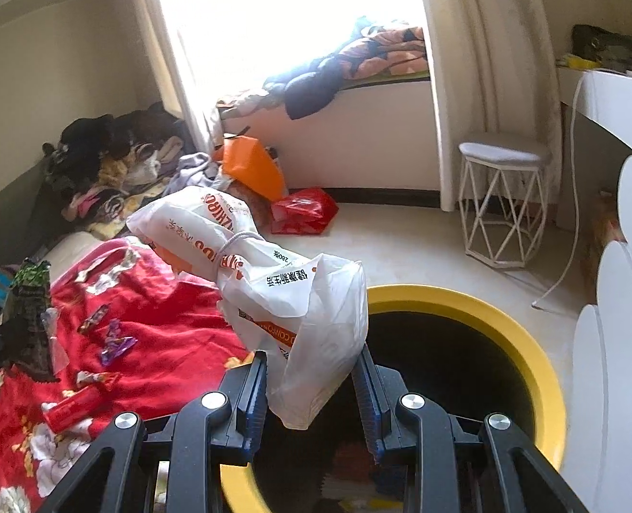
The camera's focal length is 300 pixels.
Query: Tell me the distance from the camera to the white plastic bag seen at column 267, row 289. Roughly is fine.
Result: Seen from the camera, the white plastic bag seen at column 267, row 289 lies at a depth of 4 inches.
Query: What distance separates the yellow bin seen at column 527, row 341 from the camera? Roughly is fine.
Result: The distance from the camera to the yellow bin seen at column 527, row 341 is 8 inches.
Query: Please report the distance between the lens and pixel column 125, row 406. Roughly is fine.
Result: The camera is separated from pixel column 125, row 406 by 10 inches.
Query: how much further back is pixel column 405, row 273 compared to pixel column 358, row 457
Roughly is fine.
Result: Taking pixel column 358, row 457 as the reference, pixel column 405, row 273 is farther away by 30 inches.
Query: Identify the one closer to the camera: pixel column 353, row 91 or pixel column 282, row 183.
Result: Of pixel column 353, row 91 and pixel column 282, row 183, nearest the camera position is pixel column 353, row 91.
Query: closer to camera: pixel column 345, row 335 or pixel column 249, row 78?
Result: Weighing pixel column 345, row 335 against pixel column 249, row 78 for camera distance, the nearer is pixel column 345, row 335.
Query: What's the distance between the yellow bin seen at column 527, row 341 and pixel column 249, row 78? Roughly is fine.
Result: The vector from the yellow bin seen at column 527, row 341 to pixel column 249, row 78 has a length of 88 inches.
